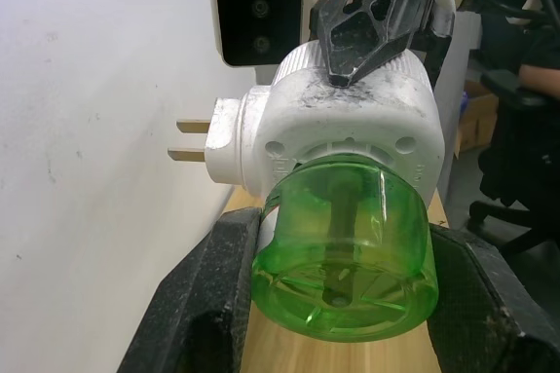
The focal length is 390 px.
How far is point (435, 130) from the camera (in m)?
0.099
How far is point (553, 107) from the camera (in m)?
0.868
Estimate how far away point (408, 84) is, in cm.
10.1
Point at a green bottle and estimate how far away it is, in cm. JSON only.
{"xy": [345, 264], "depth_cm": 7.2}
